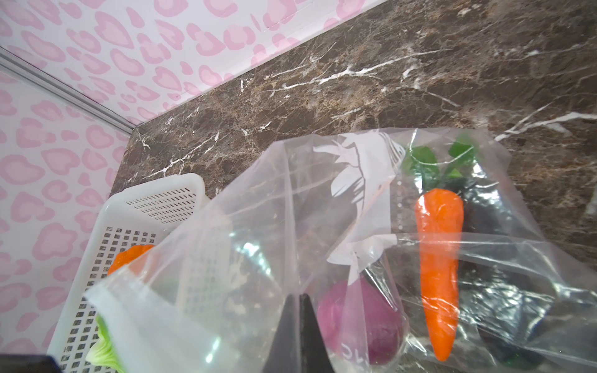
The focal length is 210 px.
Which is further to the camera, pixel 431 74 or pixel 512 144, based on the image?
pixel 431 74

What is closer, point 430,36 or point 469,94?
point 469,94

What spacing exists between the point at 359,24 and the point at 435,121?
24.3cm

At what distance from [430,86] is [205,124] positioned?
468 mm

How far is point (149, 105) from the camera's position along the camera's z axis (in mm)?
661

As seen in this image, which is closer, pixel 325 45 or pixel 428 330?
pixel 428 330

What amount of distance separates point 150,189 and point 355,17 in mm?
465

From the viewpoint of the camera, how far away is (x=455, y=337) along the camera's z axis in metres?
0.186

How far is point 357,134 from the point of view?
306 mm

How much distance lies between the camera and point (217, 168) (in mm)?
438

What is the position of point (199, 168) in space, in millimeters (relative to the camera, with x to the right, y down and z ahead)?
(-216, -39, 466)

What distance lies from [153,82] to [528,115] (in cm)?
77.3

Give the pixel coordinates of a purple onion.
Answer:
(355, 322)

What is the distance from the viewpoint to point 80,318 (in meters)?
0.324

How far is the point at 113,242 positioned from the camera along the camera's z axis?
37.5 centimetres

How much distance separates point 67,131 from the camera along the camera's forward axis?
0.614 metres

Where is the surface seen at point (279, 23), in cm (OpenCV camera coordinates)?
(-3.6, -32.8, 44.8)

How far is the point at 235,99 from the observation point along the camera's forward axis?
49.0 centimetres
